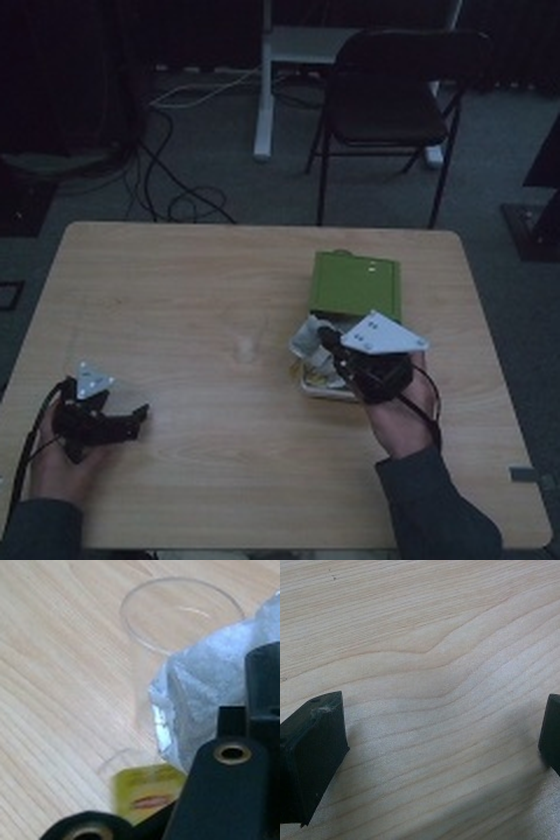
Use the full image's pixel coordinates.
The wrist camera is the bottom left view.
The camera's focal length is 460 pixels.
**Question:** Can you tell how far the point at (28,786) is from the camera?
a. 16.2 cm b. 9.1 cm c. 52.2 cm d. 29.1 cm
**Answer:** d

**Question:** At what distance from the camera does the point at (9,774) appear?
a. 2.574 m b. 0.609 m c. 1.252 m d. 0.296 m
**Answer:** d

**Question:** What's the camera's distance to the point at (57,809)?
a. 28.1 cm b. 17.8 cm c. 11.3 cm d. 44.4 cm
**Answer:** a

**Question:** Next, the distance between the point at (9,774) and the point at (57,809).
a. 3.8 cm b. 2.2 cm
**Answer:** a

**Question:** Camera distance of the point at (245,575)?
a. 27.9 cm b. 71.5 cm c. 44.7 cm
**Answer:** c

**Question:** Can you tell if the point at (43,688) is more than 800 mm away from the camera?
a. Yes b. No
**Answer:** b

